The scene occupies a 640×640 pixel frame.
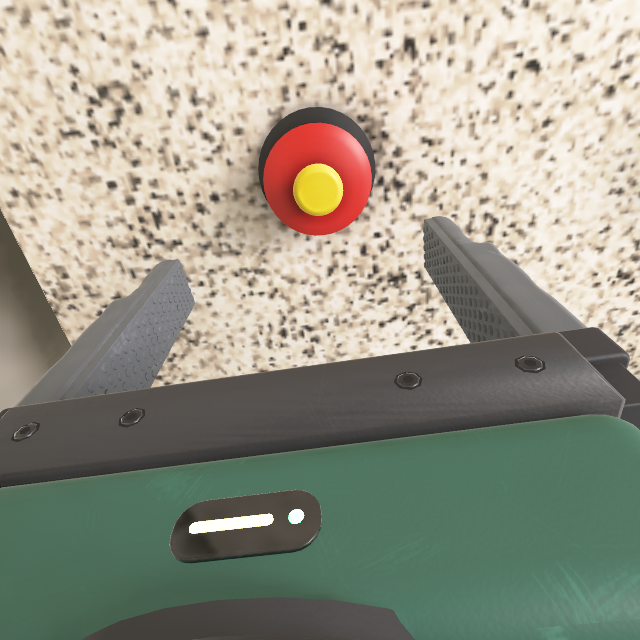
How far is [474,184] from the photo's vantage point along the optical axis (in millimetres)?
283

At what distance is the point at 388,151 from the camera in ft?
0.890

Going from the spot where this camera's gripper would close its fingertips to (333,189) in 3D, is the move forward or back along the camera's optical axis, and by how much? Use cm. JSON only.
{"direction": "forward", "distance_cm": 3.5}

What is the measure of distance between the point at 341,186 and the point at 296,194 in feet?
0.083

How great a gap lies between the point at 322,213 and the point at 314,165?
0.026m

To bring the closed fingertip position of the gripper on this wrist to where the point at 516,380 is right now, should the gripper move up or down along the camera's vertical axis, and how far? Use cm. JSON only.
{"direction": "down", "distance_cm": 3.6}

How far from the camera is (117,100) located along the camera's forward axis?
9.97 inches

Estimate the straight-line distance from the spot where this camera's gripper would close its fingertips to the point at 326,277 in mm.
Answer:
134

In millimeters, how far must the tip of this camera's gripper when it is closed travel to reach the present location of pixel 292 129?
94

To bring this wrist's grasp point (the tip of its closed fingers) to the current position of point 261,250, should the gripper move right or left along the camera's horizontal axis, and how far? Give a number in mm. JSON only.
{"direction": "left", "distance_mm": 37}

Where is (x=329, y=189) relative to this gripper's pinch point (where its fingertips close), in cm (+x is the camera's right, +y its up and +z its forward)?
(1.3, 4.6, 3.5)

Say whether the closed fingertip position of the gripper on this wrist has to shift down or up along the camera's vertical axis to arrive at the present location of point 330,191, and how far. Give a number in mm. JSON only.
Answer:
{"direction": "up", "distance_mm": 45}

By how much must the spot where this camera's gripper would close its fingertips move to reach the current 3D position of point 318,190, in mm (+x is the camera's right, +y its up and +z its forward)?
(7, 45, 36)

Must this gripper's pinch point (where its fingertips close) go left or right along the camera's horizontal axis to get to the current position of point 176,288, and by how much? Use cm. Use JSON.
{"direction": "left", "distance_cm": 5.4}

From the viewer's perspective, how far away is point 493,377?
0.067 metres

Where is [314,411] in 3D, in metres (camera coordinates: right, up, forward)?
(-0.001, -0.015, 0.066)

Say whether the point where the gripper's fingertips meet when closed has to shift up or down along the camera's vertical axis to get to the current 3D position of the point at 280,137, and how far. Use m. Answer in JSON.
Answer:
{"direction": "up", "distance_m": 0.090}

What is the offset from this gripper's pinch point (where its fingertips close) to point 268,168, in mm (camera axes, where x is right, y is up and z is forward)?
(-23, 64, 53)

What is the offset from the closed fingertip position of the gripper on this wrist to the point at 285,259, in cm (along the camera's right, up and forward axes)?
(-1.9, 2.1, 12.5)
